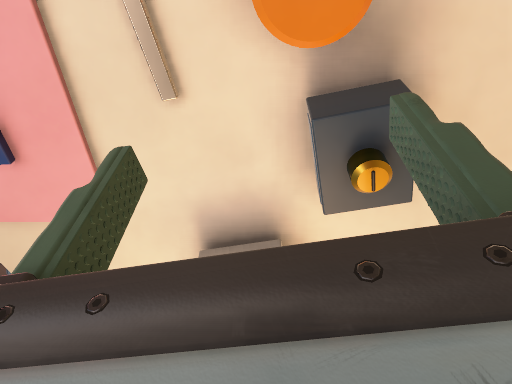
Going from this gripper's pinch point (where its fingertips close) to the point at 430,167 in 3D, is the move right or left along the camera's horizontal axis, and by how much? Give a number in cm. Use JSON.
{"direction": "right", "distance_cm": 5.2}

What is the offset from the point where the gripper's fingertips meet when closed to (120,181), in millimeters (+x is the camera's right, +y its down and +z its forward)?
(-56, 18, -12)

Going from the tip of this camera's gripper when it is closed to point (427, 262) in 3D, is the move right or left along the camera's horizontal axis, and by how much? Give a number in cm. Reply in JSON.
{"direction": "right", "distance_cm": 2.8}

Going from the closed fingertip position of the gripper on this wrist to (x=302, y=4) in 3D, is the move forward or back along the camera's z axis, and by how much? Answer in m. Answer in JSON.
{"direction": "forward", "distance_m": 0.040}

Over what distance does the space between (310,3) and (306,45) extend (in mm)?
23

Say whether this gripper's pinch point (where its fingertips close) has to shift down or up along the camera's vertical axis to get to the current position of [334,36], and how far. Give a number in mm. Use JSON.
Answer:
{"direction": "up", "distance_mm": 69}

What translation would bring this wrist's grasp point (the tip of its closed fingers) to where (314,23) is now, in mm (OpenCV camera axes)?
(32, -74, 46)

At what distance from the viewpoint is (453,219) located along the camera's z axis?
0.093 meters

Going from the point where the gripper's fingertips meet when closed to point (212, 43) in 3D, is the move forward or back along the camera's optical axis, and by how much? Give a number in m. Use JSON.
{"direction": "forward", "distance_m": 0.134}

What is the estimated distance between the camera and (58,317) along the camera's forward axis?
0.065 m

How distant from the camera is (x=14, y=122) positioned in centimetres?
32.2

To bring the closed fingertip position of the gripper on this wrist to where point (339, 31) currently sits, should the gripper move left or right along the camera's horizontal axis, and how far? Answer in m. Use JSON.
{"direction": "right", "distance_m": 0.047}

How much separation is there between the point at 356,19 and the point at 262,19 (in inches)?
2.11

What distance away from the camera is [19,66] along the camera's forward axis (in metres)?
0.291

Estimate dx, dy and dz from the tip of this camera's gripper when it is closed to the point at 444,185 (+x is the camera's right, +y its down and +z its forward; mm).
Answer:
(51, 20, -55)

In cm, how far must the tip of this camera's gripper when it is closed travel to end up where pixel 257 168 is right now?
20.8

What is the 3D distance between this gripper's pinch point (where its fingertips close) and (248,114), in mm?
179

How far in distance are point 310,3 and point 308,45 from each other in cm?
2.3

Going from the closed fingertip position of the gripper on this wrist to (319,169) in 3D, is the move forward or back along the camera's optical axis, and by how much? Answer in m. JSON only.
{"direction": "forward", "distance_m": 0.141}

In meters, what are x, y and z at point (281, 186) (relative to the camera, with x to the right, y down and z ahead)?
(0.027, -0.006, 0.373)
